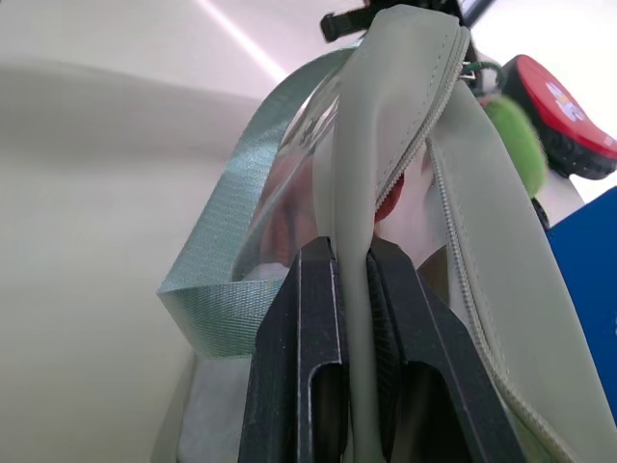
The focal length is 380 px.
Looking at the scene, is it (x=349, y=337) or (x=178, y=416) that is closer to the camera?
(x=349, y=337)

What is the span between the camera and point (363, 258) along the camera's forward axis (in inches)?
3.05

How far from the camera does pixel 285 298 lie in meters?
0.069

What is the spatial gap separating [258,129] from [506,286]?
0.115 m

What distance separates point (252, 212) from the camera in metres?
0.135

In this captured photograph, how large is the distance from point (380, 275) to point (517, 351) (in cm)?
4.5

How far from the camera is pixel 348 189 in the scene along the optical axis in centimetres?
8.6

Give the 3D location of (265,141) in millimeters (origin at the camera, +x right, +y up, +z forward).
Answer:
(-16, 38, 160)

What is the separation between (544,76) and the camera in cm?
60.0

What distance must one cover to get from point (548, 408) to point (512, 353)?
0.013 m

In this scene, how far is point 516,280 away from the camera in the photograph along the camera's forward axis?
0.326ft

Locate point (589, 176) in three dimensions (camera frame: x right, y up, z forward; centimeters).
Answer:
(44.4, 8.6, 58.7)

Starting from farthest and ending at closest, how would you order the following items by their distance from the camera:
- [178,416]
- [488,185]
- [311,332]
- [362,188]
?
[178,416] > [488,185] > [362,188] > [311,332]

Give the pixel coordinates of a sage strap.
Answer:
(231, 252)

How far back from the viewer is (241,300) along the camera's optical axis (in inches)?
3.77

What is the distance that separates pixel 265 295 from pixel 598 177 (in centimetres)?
69.1

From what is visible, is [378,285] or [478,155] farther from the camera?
[478,155]

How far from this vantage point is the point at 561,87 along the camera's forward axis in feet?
2.005
